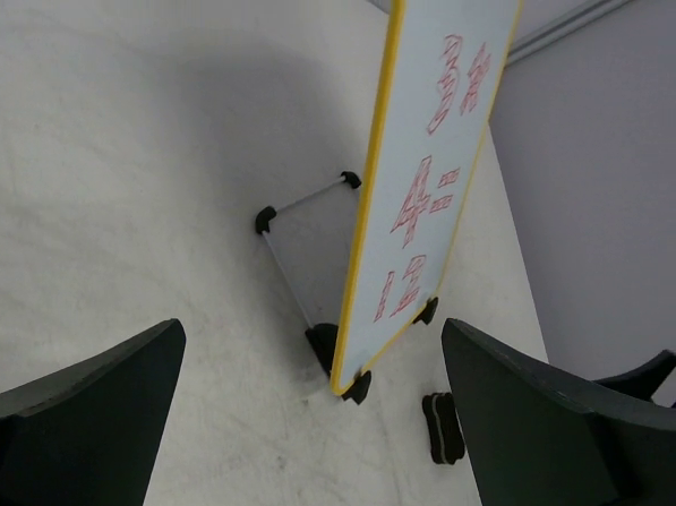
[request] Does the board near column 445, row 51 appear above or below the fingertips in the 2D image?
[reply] above
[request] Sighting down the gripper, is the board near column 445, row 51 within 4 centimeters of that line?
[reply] no
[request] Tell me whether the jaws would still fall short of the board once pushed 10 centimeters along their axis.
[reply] yes
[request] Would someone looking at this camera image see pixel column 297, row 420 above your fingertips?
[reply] no
